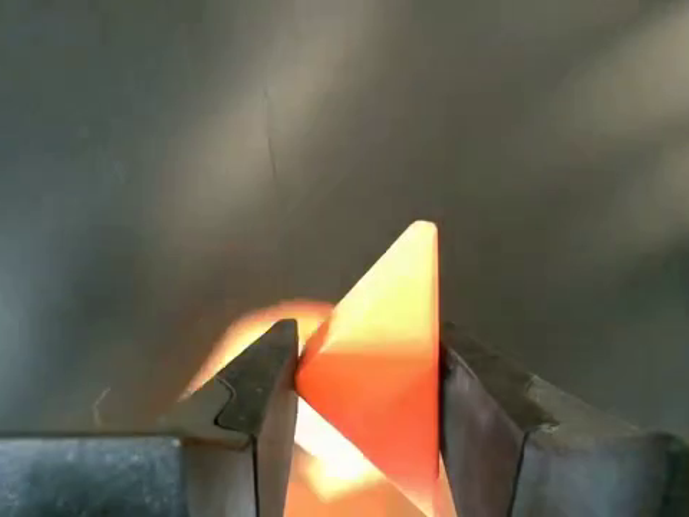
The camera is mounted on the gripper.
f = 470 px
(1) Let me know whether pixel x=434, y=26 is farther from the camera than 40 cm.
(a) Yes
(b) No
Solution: b
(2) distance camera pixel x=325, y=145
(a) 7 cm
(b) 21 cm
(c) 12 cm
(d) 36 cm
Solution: b
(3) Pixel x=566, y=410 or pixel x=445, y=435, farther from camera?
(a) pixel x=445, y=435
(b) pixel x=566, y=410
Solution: a
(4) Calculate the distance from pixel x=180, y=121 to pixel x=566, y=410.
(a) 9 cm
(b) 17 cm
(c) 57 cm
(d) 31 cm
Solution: b
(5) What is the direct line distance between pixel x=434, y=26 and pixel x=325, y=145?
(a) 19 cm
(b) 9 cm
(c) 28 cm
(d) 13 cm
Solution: b
